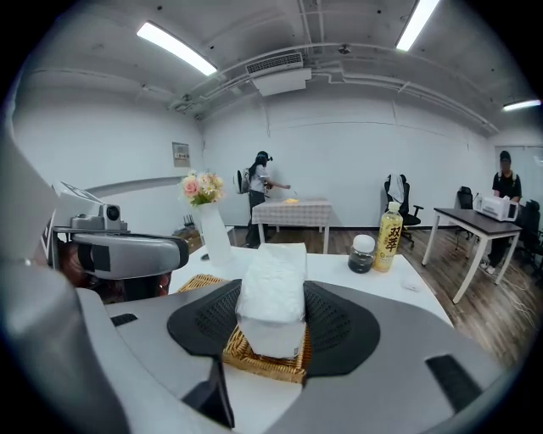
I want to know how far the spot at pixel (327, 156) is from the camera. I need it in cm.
about 215.8 cm

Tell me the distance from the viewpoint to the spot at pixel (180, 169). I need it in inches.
about 89.8 in

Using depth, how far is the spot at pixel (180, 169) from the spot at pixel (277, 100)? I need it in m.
about 2.466 m

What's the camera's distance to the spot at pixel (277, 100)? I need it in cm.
about 207.9 cm

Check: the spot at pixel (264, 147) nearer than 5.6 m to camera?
yes

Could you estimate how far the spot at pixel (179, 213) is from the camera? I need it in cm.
about 240.7 cm

